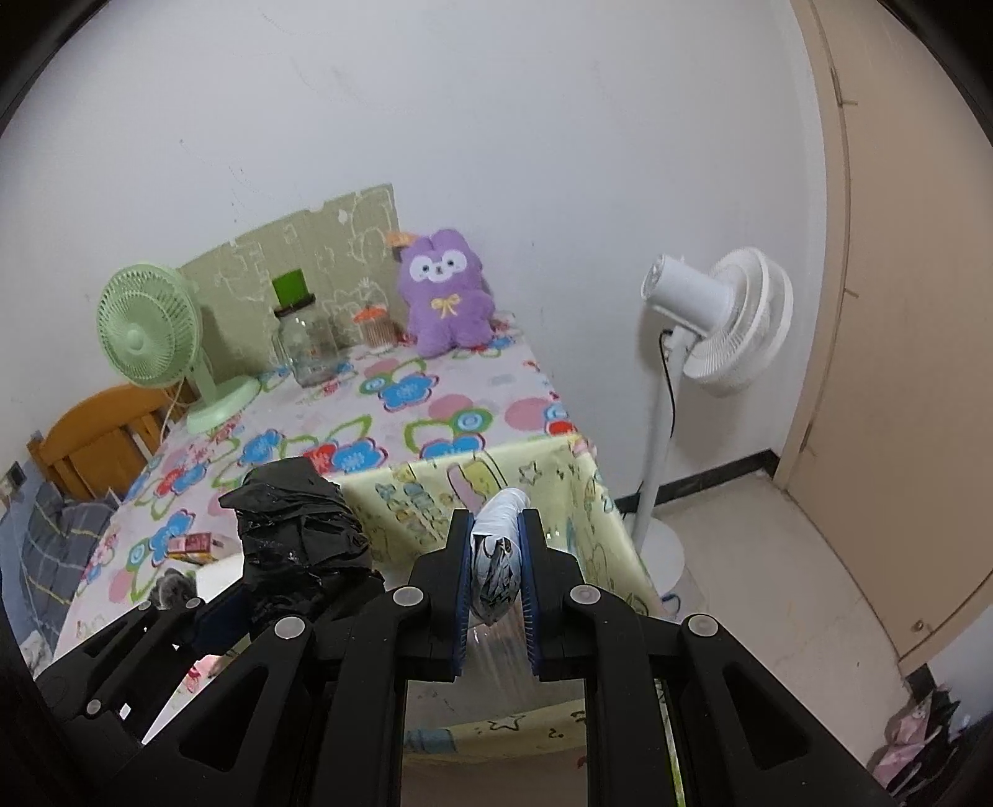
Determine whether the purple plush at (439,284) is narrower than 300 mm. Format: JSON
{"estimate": true}
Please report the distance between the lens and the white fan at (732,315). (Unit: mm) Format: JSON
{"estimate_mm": 533}
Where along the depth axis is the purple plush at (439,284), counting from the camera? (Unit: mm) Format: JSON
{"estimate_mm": 549}
